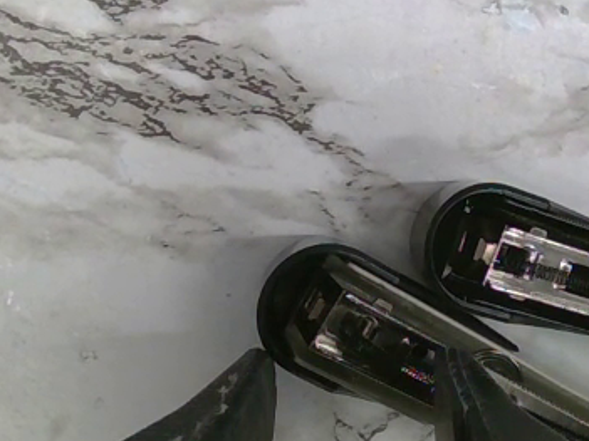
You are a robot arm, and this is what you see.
Operator: What's the range from the camera to point (257, 245)? [millimeters] Use a full sentence.
Robot: From the lens, point (257, 245) is about 165 mm away.
Operator: 72 mm — is point (7, 274) closer than that to the camera? Write 1 for yes and 0 for no.
Robot: 0
Operator: Give me the range from the camera to point (24, 228). [millimeters] Use a full sentence.
Robot: The distance from the camera to point (24, 228) comes out to 158 mm.
Operator: Work out how far point (88, 359) is from the camera's viewpoint. [millimeters] Use a full sentence.
Robot: Seen from the camera, point (88, 359) lies at a depth of 164 mm.
Operator: Estimate the distance between the camera and point (356, 9). [millimeters] Use a full sentence.
Robot: In camera coordinates, point (356, 9) has a depth of 160 mm.
Operator: Distance from camera to point (375, 71): does it exceed 82 mm? Write 1 for yes and 0 for no.
Robot: 1
